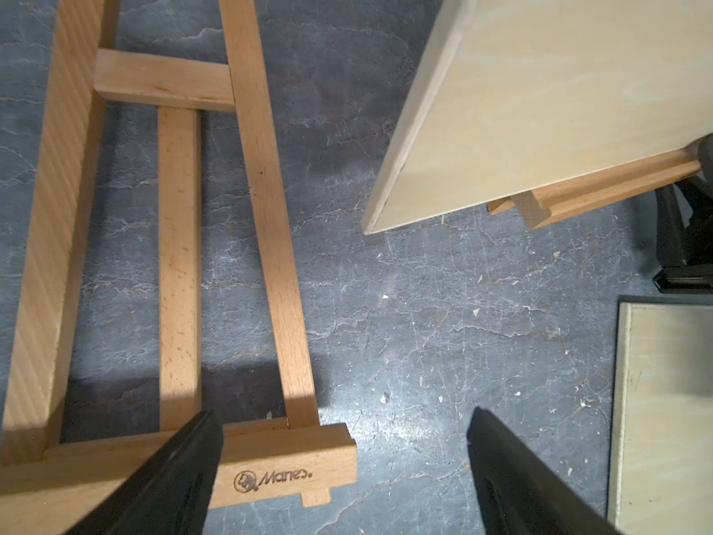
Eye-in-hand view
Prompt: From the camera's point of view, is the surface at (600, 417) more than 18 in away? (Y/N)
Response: N

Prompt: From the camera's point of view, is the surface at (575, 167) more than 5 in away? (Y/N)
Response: Y

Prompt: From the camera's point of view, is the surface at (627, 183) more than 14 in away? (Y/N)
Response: N

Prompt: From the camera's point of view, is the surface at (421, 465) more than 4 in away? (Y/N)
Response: Y

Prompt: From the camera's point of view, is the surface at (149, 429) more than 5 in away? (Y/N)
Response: Y

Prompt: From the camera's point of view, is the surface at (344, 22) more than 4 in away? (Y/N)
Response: Y

